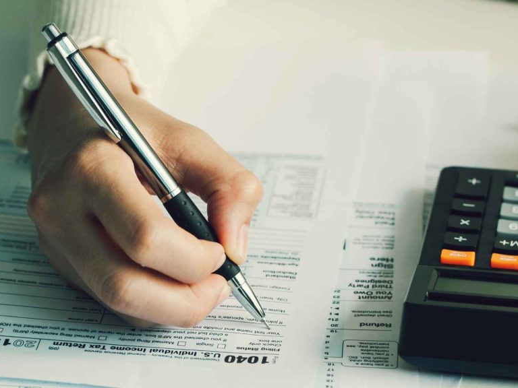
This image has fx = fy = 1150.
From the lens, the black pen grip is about 421 millimeters away.
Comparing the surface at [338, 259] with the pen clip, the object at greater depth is the surface at [338, 259].
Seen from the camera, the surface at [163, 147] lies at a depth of 448 millimeters.
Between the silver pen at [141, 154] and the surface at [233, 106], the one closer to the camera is the silver pen at [141, 154].
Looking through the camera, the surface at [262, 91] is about 588 millimeters away.
